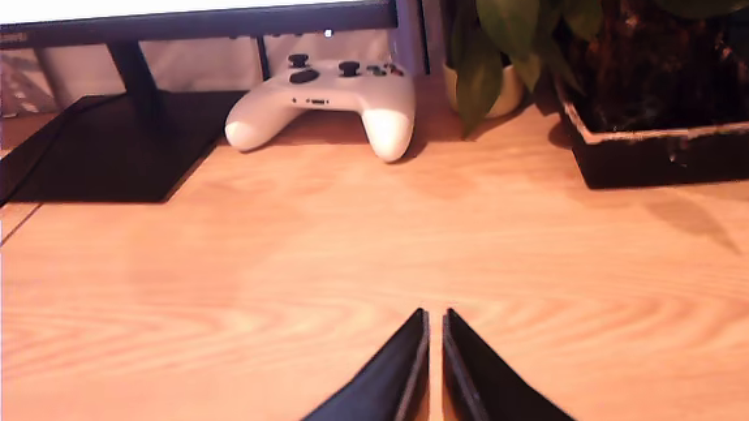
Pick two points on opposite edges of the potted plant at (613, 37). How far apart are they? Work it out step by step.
Real size ≈ 19.7 cm
Opposite edges: (451, 37), (724, 37)
Apparent size = 724 − 451 = 273 px
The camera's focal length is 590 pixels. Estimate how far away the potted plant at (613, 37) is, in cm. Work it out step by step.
Distance = focal length × real size ÷ apparent size = 590 × 19.7 ÷ 273 = 42.6 cm
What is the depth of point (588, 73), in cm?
43.5
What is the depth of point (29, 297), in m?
0.36
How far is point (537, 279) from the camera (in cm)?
32.7
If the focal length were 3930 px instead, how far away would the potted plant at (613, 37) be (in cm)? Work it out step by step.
Distance = focal length × real size ÷ apparent size = 3930 × 19.7 ÷ 273 = 283.6 cm
